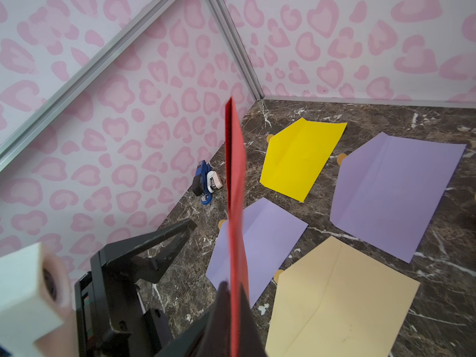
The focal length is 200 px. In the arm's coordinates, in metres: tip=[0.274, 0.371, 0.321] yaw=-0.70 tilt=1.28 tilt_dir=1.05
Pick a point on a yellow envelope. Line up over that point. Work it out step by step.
Yellow envelope: at (343, 299)
Spot straight below the gripper: (337, 356)
Offset right in the image ≈ 0.031 m
Offset up in the image ≈ 0.064 m
Image right, in the arm's axes = (cos(yaw), sin(yaw)) = (cos(-0.70), sin(-0.70)) = (0.765, -0.644)
Image up, in the arm's axes = (-sin(yaw), cos(yaw)) = (0.644, 0.765)
Move = offset right × image right + offset up × image up = 0.031 × (0.765, -0.644) + 0.064 × (0.644, 0.765) = (0.065, 0.029) m
Target = tip + move = (0.274, 0.371) + (0.065, 0.029) = (0.339, 0.400) m
Distance to move = √(0.065² + 0.029²) = 0.071 m
Lined up before moving (within 0.02 m)? 0.071 ≥ 0.02, so no
